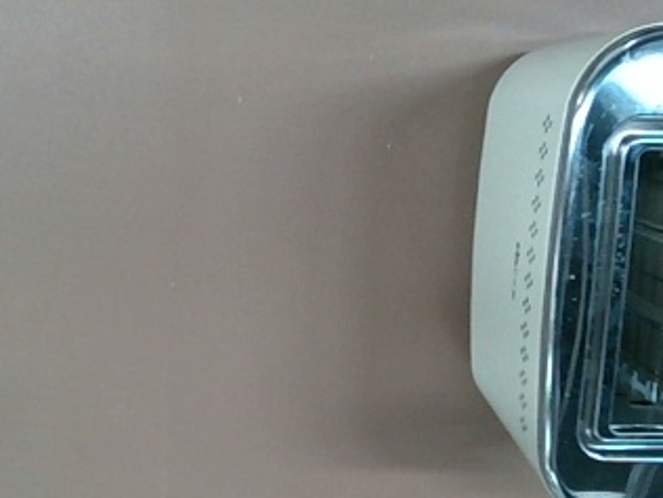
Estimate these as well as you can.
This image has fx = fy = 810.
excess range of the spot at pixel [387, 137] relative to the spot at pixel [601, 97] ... 7 inches
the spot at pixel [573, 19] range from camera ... 22 inches
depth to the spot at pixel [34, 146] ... 21 inches
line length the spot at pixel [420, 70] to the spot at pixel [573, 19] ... 4 inches
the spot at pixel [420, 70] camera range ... 22 inches
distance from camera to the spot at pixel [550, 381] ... 16 inches
